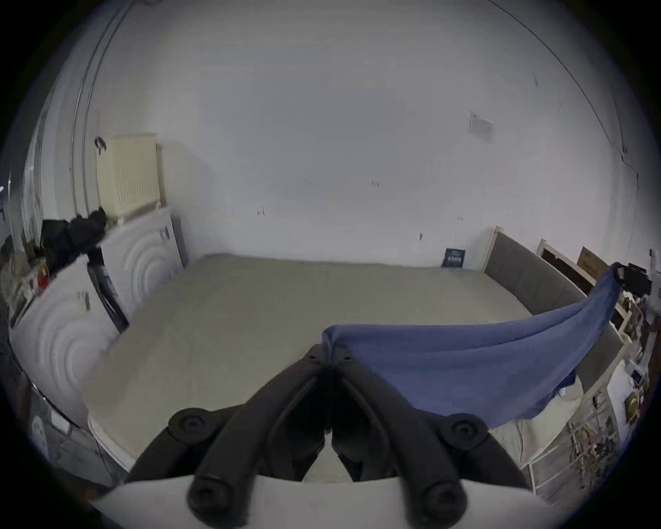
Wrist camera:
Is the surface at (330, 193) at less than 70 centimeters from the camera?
No

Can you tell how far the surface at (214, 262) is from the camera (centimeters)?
103.8

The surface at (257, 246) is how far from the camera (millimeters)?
1170

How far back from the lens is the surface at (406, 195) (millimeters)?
1028

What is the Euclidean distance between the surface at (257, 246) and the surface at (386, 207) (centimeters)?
81.4

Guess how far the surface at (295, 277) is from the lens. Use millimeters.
979

